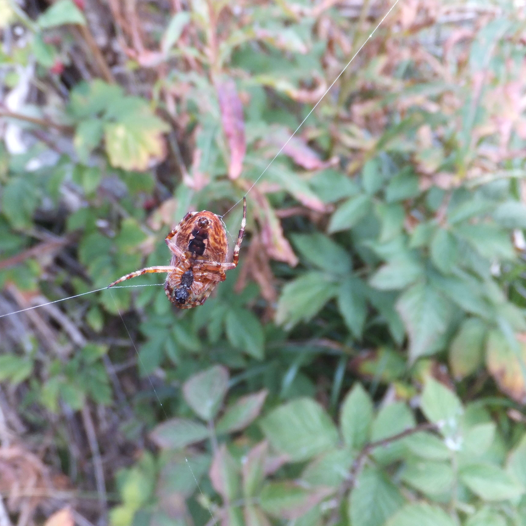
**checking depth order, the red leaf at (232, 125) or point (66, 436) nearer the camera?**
The red leaf at (232, 125) is nearer the lens.

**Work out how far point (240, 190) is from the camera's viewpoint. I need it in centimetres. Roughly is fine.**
Around 35 cm.

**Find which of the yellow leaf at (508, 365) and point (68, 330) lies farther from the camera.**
That's point (68, 330).

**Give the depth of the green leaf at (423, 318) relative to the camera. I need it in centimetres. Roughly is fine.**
Roughly 36 cm.

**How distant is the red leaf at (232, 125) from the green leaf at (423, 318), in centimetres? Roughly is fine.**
I'd say 18 cm.

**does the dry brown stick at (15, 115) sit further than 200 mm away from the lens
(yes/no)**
Yes

